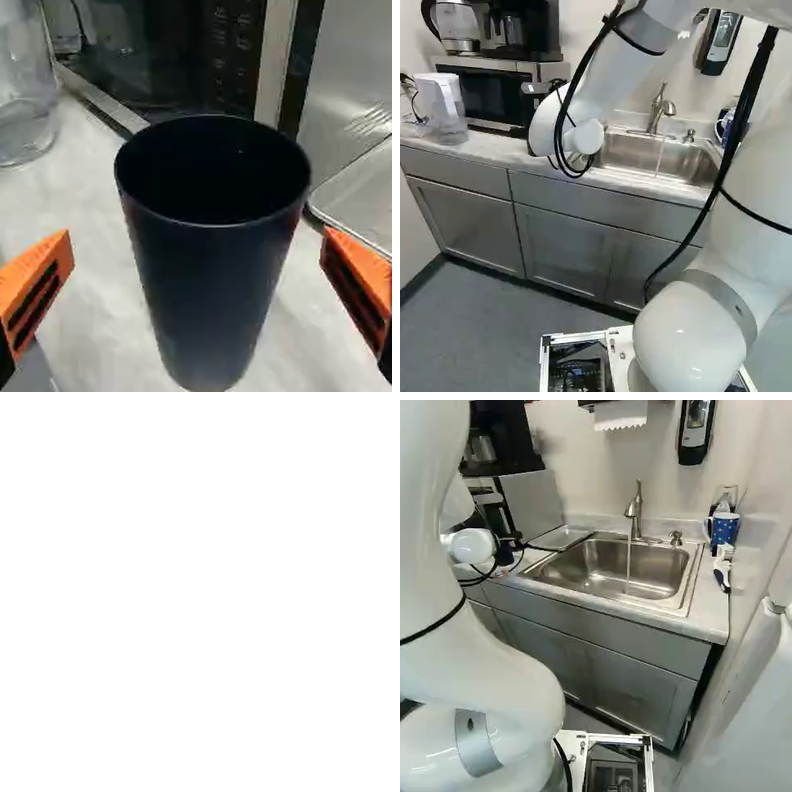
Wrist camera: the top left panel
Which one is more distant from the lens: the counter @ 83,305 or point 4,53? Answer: point 4,53
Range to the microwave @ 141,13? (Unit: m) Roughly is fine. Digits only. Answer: 0.30
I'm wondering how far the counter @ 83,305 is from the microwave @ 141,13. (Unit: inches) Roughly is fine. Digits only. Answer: 11
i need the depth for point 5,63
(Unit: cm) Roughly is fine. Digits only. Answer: 35
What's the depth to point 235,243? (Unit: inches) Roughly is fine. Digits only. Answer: 5
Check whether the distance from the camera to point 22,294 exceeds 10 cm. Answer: yes
